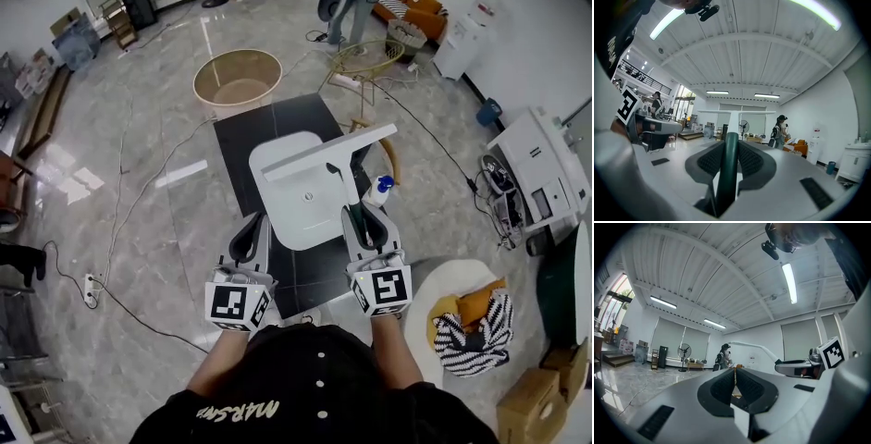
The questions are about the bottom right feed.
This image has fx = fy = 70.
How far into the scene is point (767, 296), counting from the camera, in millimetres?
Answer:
1592 mm from the camera.
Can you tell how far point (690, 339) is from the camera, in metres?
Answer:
Close to 3.499 m.
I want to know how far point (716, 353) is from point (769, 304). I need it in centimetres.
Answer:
It comes to 418.4 cm.
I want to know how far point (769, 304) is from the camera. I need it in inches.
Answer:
76.1 in.
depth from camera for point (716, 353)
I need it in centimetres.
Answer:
Maybe 442.0 cm.
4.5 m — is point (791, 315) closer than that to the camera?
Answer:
Yes.
